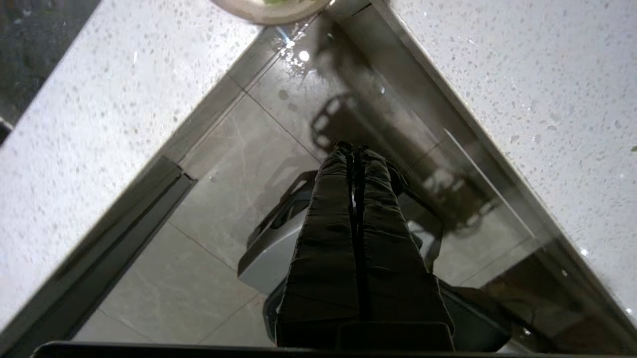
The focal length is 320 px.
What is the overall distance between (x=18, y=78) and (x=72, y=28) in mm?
120

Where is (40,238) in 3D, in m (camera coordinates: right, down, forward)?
(-0.285, 0.056, 0.331)

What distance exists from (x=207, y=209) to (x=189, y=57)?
105.6 cm

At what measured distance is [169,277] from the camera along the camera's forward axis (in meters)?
1.420

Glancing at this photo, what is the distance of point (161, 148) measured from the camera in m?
0.296

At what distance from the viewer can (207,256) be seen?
4.476 feet

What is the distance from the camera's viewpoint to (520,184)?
1.059 ft

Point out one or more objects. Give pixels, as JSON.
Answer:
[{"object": "glossy floor", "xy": [278, 130]}]

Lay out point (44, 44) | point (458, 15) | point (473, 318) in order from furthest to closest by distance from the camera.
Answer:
point (44, 44) → point (473, 318) → point (458, 15)

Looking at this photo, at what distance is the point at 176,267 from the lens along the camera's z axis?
4.580 feet

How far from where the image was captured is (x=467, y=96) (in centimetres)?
28.1

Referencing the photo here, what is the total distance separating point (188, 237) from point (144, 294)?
407 mm

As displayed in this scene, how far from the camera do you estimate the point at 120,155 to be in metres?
0.297

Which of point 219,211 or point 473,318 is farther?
point 219,211

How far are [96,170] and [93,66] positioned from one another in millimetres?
94

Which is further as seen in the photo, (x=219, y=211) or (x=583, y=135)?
(x=219, y=211)

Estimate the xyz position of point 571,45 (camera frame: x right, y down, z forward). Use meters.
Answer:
(0.207, -0.113, 0.266)

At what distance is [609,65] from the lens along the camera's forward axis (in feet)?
0.892
